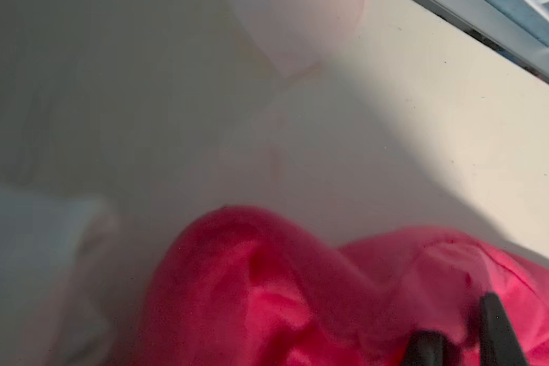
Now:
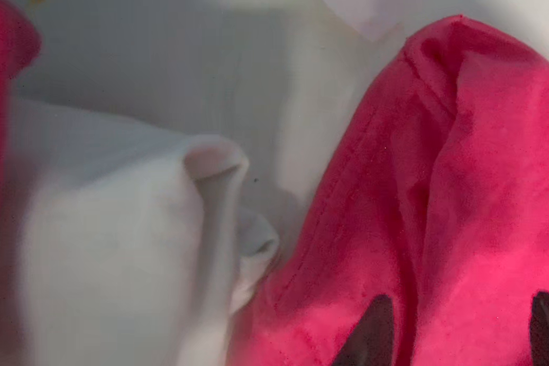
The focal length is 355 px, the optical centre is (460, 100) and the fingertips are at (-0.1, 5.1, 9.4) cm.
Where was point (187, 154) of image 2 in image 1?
[80, 240]
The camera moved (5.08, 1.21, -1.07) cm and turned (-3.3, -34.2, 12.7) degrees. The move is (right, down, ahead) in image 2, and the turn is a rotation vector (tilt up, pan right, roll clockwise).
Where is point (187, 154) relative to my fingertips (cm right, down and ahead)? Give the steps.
In image 1: (80, 240)
Lens distortion: small
With the camera's turn undone = (80, 240) rotated by (3.3, 34.2, -12.7) degrees = (405, 217)
Disparity in x = 405 − 187 = 218 px
Pixels from centre = 405 − 460 = -55 px
Depth = (focal length × move right − pixels from centre × move ahead) ÷ disparity = (355 × 5.08 − (-55) × (-1.07)) ÷ 218 = (1803.4 − 58.85) ÷ 218 = 1744.55 ÷ 218 = 8.0 cm
Right of the camera = (x − centre x) × depth ÷ focal length = (187 − 460) × 8.0 ÷ 355 = -6.2 cm
Down from the camera = (y − centre y) × depth ÷ focal length = (154 − 100) × 8.0 ÷ 355 = 1.2 cm
From the fingertips = (right, down, depth) − fingertips = (-6.2, 1.2, 8.0) − (-0.1, 5.1, 9.4) = (-6.1, -3.9, -1.4) cm
Would closing now pinch that exact spot? no
